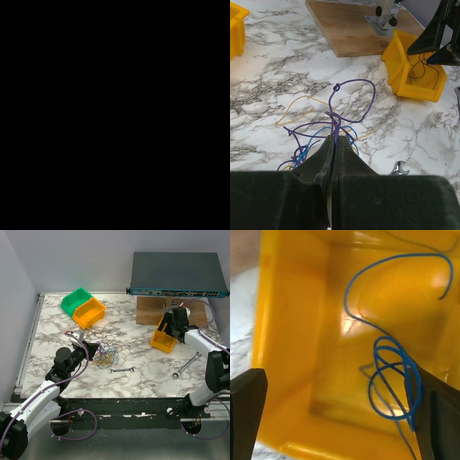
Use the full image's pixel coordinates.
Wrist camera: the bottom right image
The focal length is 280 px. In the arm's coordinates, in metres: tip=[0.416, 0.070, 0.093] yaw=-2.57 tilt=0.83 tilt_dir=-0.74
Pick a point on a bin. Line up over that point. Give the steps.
Bin: at (295, 308)
Going straight down, the gripper lands at: (364, 355)
Gap right in the picture ≈ -0.036 m
Gap up in the picture ≈ 0.036 m
Picture right, in the arm's axes = (cos(yaw), sin(yaw)) = (cos(-2.57), sin(-2.57)) = (-0.841, -0.541)
Picture up, in the arm's axes = (-sin(yaw), cos(yaw)) = (0.541, -0.841)
Move = gap right · picture right + gap up · picture up = -0.036 · (-0.841, -0.541) + 0.036 · (0.541, -0.841) = (0.050, -0.011) m
Goal = tip + move = (0.416, 0.070) + (0.050, -0.011) = (0.466, 0.059) m
Length of the move = √(0.050² + (-0.011)²) = 0.051 m
Already lined up (within 0.02 m)? 0.051 ≥ 0.02, so no
